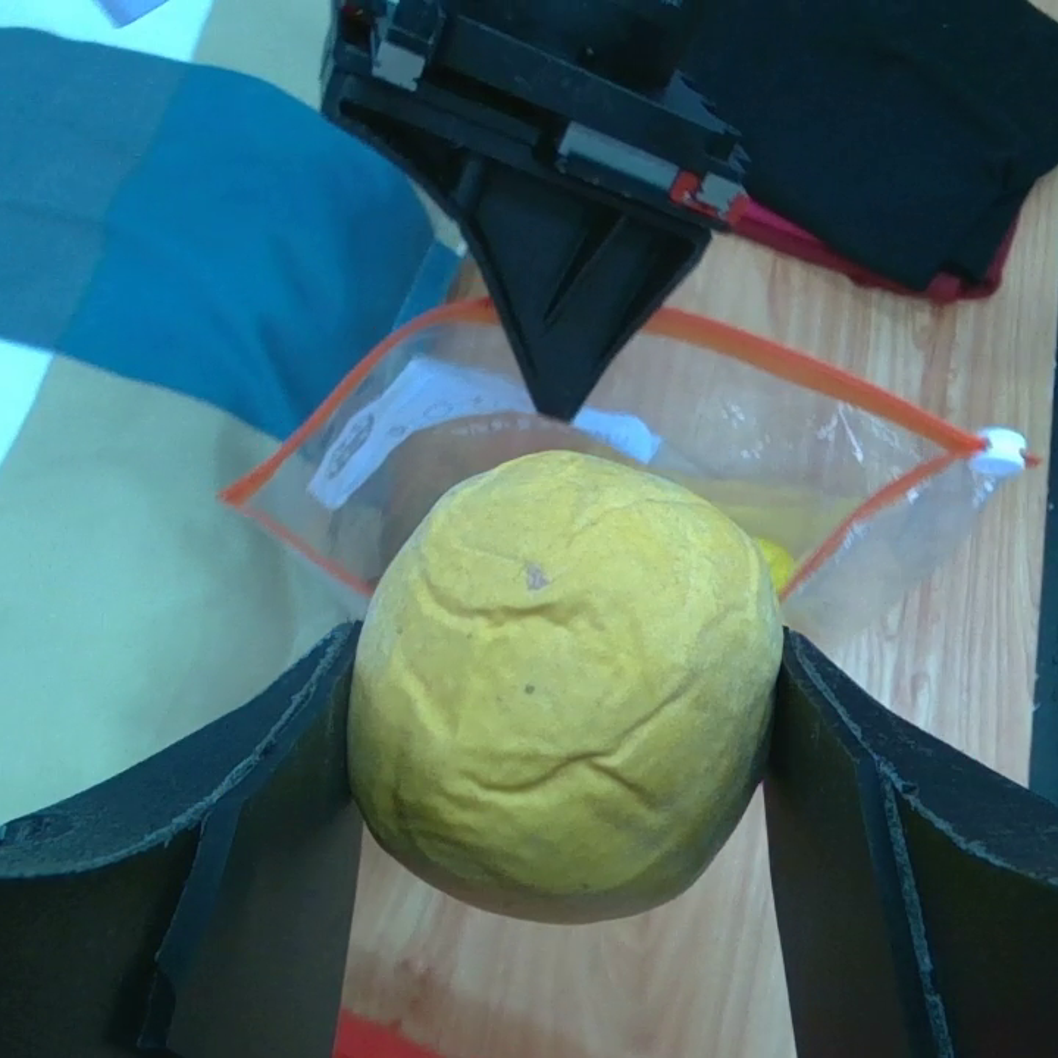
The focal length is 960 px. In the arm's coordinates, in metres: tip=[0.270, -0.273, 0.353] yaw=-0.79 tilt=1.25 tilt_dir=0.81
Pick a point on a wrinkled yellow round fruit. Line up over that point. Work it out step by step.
Wrinkled yellow round fruit: at (567, 679)
Spot straight below the gripper: (572, 659)
Offset right in the picture ≈ 0.002 m
Offset up in the picture ≈ -0.011 m
Picture right, in the arm's axes = (cos(yaw), sin(yaw)) = (cos(-0.79), sin(-0.79)) = (0.704, -0.710)
Picture up, in the arm's axes = (-sin(yaw), cos(yaw)) = (0.710, 0.704)
Move = offset right × picture right + offset up × picture up = 0.002 × (0.704, -0.710) + (-0.011) × (0.710, 0.704) = (-0.006, -0.009) m
Goal = tip + move = (0.270, -0.273) + (-0.006, -0.009) = (0.264, -0.282) m
Length of the move = √((-0.006)² + (-0.009)²) = 0.011 m
Lined up already (within 0.02 m)? 0.011 < 0.02, so yes
